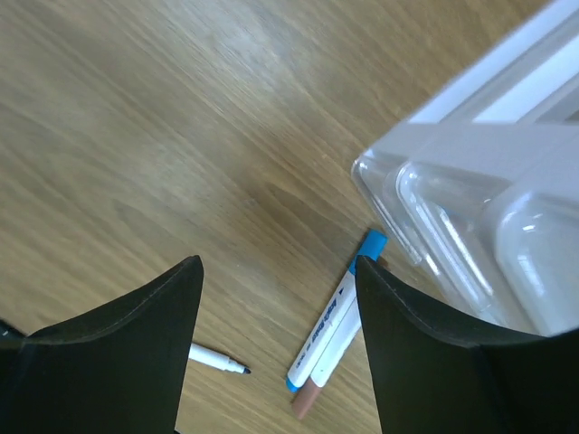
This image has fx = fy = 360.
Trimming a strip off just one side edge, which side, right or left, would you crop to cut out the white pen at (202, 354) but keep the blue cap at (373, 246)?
left

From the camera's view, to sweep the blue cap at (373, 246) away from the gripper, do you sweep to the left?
no

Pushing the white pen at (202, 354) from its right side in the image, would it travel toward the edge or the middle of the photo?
the edge

